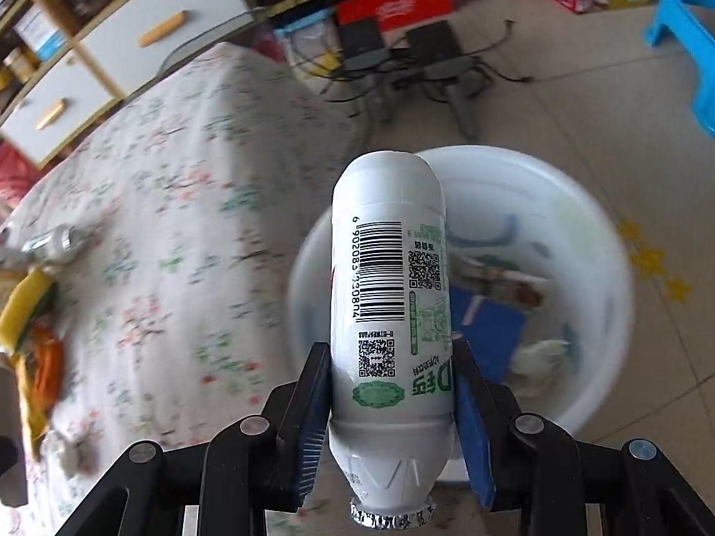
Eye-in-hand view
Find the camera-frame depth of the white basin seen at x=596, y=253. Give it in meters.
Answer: Around 0.186 meters.
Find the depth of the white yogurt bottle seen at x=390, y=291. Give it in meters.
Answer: Around 0.105 meters.
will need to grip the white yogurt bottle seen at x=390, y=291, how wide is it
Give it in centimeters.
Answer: That'd be about 3.5 centimeters.
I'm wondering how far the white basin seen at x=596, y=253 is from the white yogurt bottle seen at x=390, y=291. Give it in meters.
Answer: My estimate is 0.138 meters.
